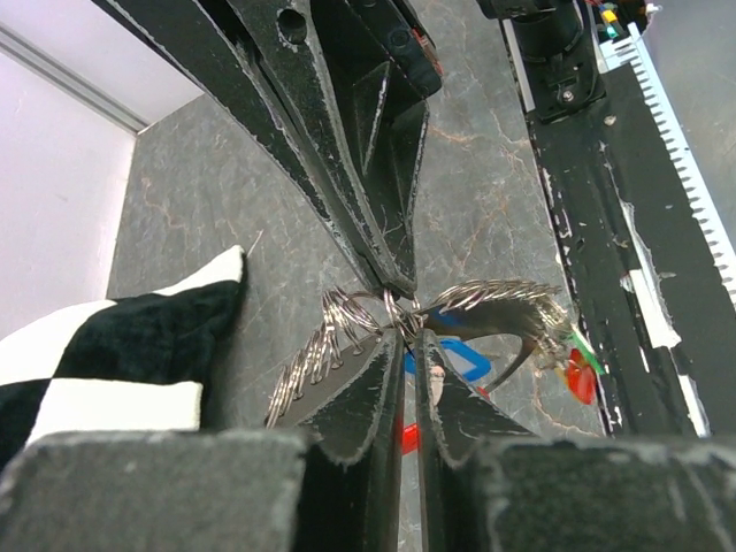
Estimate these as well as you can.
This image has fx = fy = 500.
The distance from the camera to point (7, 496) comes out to 1.4 in.
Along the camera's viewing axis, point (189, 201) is 32.0 in out.
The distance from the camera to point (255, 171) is 29.4 in.
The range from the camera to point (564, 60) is 19.9 in.
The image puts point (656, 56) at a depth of 18.3 in.
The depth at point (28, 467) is 1.4 in.
